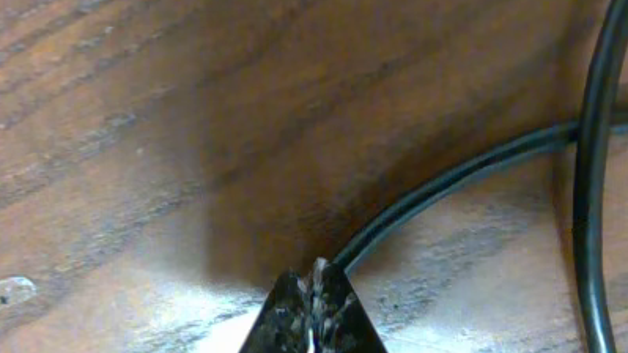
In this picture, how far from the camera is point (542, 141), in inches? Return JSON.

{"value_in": 3.8}

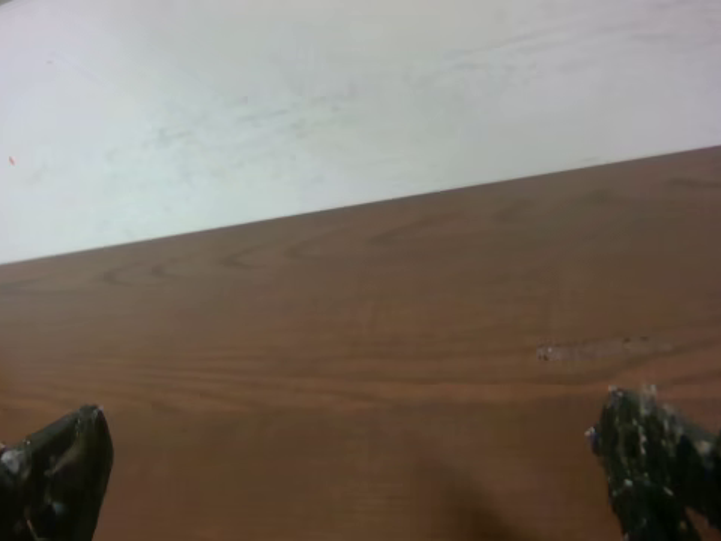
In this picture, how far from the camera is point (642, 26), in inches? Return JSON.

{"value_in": 19.3}

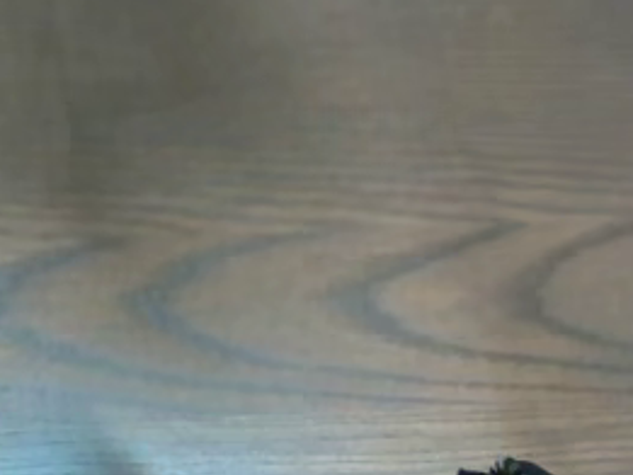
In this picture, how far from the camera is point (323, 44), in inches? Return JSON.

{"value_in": 18.0}

